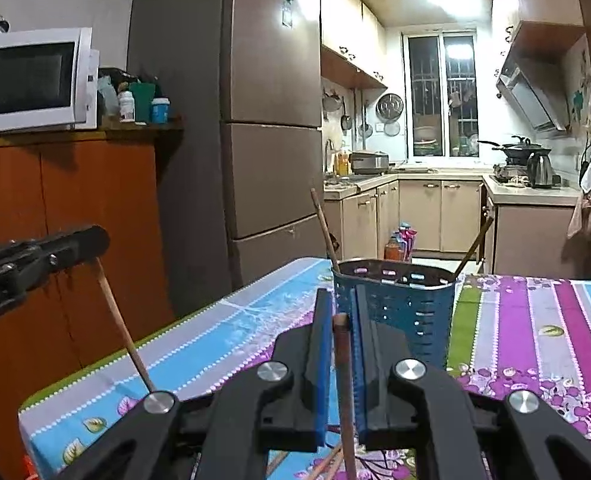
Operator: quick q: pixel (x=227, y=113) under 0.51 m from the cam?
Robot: No.
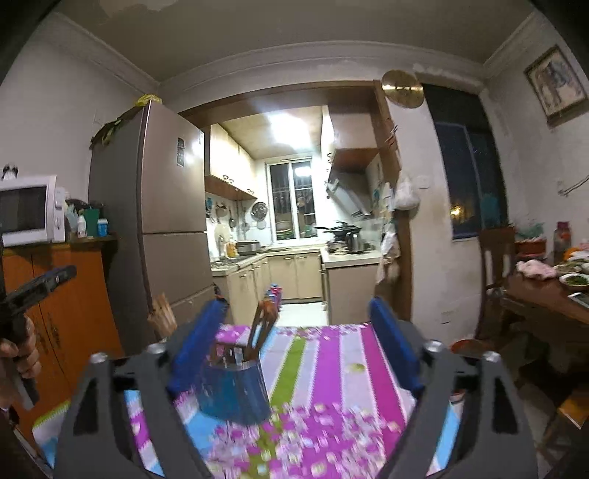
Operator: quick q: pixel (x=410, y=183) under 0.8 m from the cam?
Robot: No.
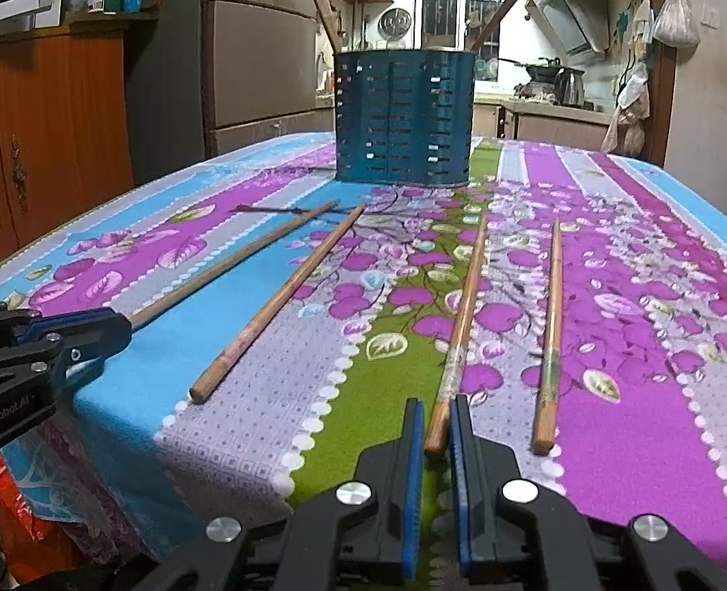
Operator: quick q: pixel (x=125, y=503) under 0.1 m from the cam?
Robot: No.
